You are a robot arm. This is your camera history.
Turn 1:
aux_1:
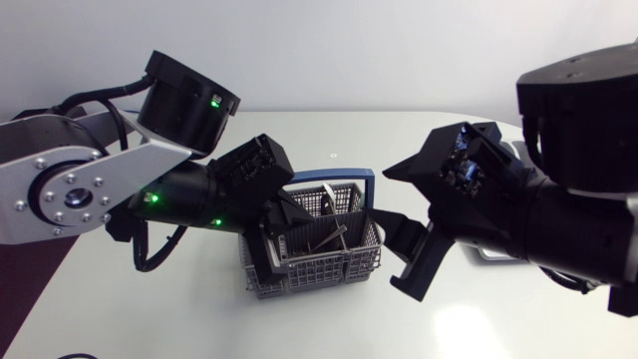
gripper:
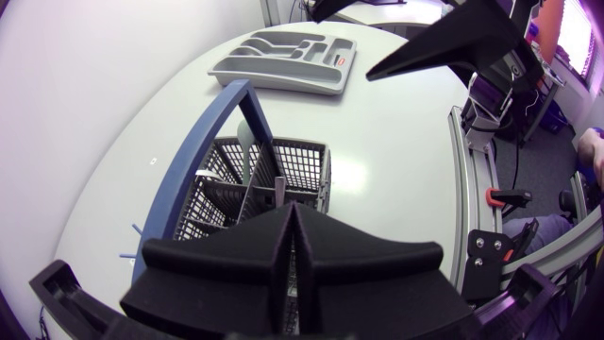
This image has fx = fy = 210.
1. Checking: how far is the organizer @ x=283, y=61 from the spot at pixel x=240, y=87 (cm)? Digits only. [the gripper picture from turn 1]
39.3
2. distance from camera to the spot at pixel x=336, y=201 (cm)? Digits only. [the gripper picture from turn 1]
31.6
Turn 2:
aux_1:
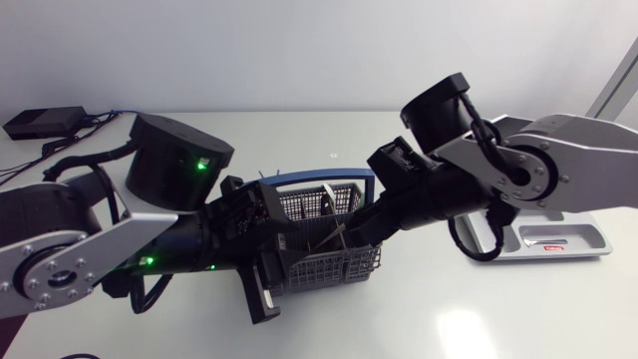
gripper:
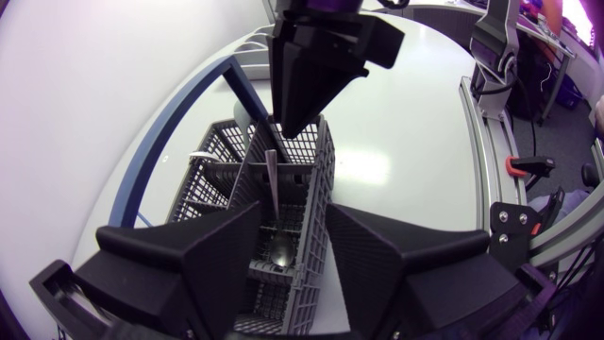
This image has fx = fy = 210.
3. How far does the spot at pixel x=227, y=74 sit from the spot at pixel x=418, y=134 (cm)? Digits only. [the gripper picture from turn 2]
30.0
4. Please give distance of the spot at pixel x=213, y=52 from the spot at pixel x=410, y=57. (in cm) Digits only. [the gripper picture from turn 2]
81.1
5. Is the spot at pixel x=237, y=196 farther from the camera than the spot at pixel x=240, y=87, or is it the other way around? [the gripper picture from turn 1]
spot at pixel x=237, y=196
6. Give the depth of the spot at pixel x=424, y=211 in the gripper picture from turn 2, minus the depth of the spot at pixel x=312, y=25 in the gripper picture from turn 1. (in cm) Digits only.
-53.9
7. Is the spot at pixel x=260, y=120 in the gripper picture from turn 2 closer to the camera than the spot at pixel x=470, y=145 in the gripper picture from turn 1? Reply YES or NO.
YES
